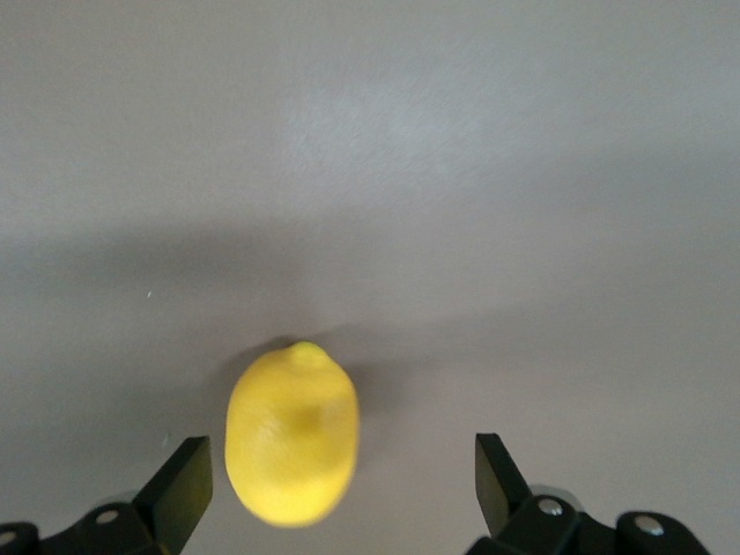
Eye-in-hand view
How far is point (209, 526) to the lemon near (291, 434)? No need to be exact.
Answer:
112 mm.
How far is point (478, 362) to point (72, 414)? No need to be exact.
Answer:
222 mm.
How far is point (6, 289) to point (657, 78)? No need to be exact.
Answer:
354 mm.
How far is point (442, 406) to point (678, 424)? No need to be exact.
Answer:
165 mm.
